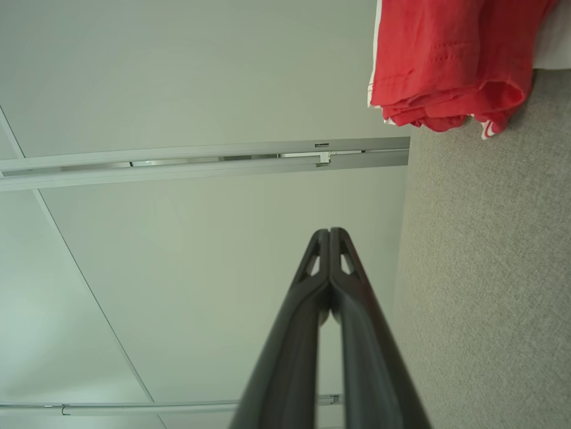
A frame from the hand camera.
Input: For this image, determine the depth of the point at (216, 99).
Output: roughly 61.2 centimeters
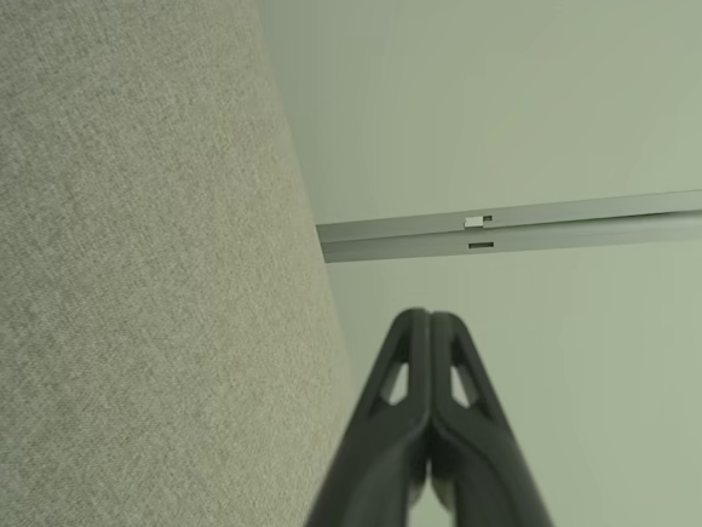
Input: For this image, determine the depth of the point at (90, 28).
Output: roughly 18.9 centimeters
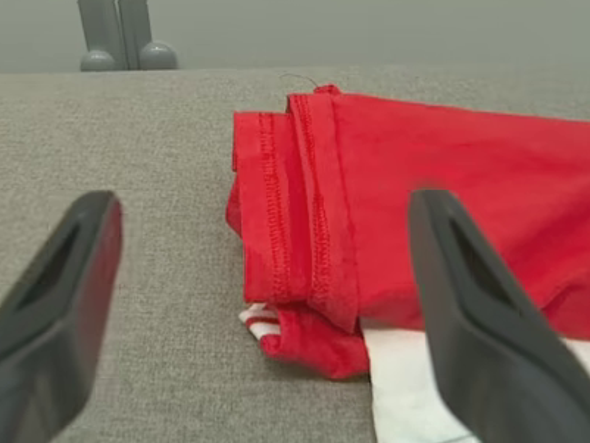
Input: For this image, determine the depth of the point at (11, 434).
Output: roughly 7.3 centimeters
